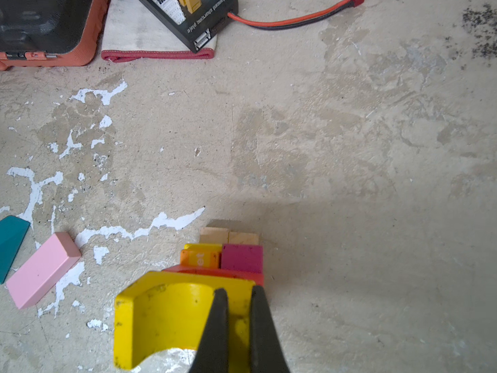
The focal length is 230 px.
- which nearer the pink block at (57,254) vs the yellow arch block at (162,307): The yellow arch block.
- width across the pink block at (57,254): 32 mm.
